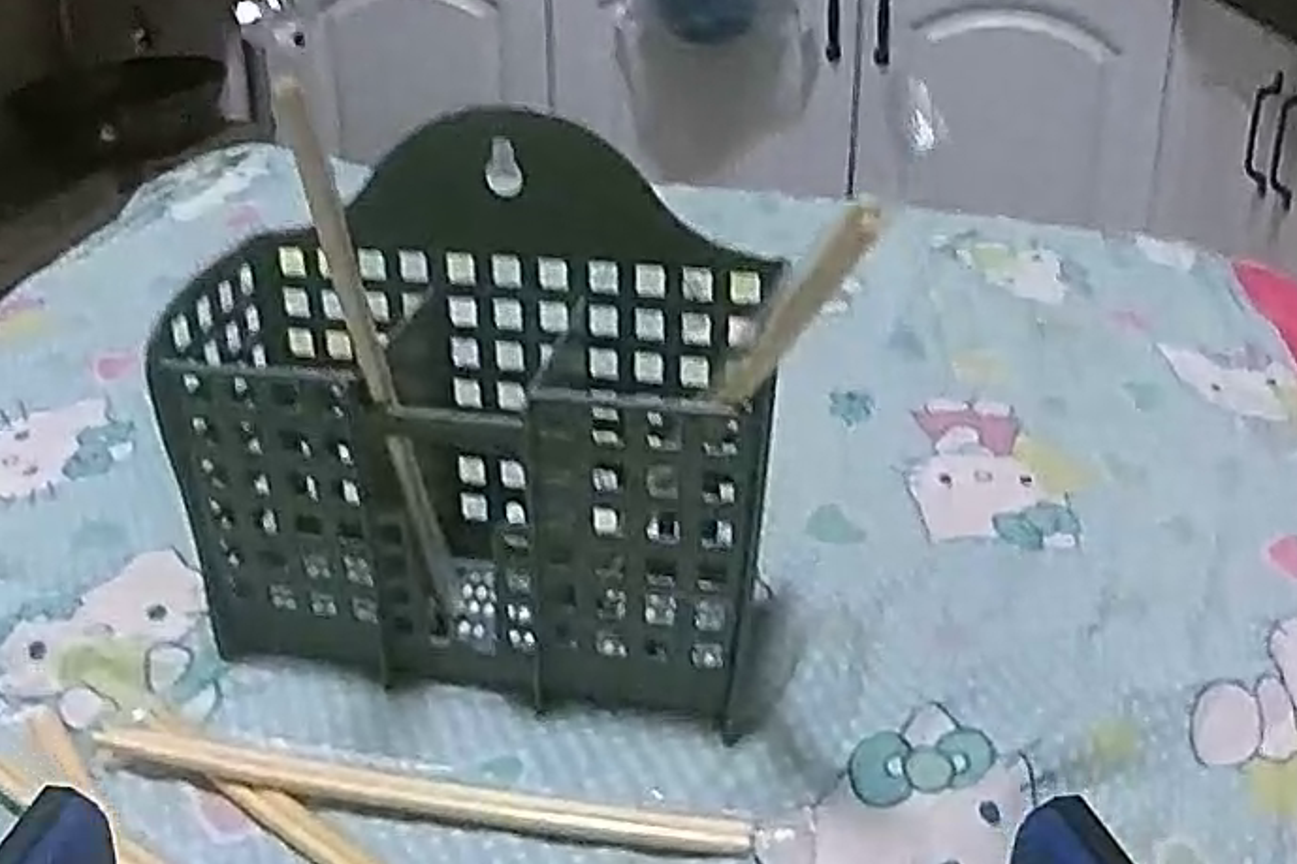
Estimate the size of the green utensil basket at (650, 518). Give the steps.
True size ≈ 17.6 cm
Opposite edges: (427, 678), (495, 110)
Apparent size = √((495 − 427)² + (678 − 110)²) = 572 px
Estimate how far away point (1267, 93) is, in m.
0.894
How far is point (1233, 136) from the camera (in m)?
1.034
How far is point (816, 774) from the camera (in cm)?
32.0
